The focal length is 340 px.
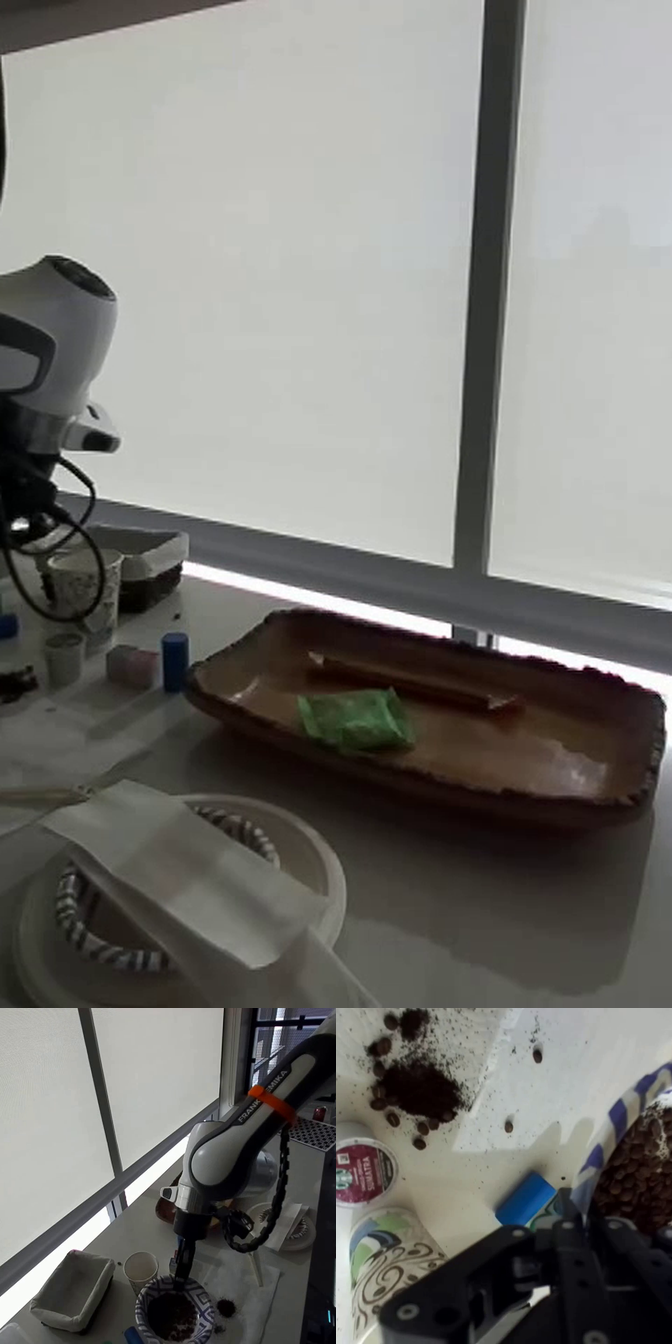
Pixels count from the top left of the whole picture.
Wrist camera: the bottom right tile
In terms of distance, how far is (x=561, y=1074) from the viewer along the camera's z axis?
30.1 cm

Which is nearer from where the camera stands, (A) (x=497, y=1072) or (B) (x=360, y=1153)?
(B) (x=360, y=1153)

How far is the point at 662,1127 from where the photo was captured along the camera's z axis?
177 millimetres

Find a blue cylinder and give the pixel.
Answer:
(525, 1198)

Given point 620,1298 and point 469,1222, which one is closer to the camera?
point 620,1298

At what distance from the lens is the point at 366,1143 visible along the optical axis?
0.20 metres

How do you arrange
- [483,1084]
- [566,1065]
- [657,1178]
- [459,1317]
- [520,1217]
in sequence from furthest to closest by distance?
[520,1217]
[566,1065]
[483,1084]
[657,1178]
[459,1317]

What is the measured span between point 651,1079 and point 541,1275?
0.09 m

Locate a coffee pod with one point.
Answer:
(354,1171)

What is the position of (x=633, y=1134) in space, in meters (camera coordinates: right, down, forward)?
(0.065, -0.021, 0.171)

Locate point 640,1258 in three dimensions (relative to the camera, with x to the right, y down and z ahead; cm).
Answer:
(4.0, 2.4, 9.9)

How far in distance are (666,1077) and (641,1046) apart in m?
0.23

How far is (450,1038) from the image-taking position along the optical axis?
242mm

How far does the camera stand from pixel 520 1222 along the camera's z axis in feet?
1.09

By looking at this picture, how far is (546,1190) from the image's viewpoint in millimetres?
330

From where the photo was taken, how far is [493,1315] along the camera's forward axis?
0.11 m

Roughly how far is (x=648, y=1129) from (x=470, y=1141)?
0.510 ft

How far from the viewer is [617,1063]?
0.33 metres

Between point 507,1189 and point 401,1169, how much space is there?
10.8 centimetres
